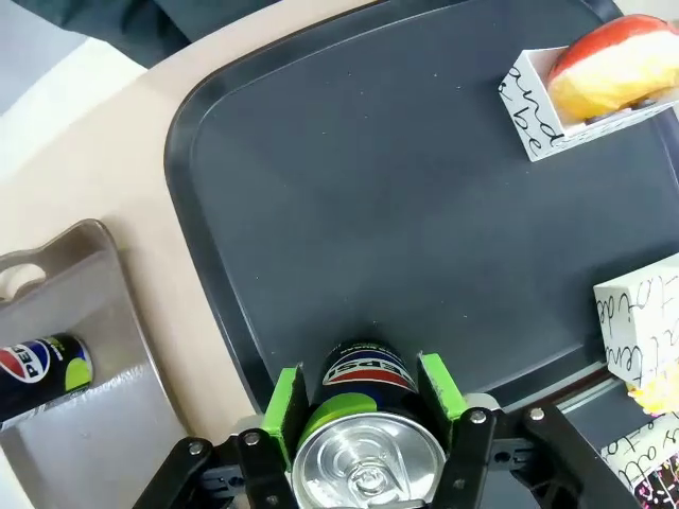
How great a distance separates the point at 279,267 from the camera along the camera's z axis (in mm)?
232

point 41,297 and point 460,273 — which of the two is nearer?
point 460,273

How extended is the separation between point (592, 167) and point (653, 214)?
0.197 feet

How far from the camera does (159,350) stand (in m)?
0.247

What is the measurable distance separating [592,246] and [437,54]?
15.6 centimetres

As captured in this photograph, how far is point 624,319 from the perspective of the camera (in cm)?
16.5

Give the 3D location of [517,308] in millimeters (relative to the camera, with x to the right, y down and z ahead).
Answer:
(108, 29, 216)

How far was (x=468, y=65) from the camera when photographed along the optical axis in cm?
21.0

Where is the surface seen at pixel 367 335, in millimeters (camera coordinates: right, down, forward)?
(17, 45, 228)

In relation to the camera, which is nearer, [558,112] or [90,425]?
[558,112]

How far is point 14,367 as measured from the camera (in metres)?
0.175

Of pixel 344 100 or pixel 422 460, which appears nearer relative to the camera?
pixel 422 460

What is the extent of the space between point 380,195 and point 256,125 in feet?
0.295

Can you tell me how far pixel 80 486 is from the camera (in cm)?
27.0

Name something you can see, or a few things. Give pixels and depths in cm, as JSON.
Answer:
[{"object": "tray", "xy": [404, 212], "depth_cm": 22.1}, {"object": "can", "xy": [365, 371], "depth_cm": 13.8}]

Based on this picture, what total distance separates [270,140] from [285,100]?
28mm

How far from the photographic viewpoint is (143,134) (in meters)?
0.240

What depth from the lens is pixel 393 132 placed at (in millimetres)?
219
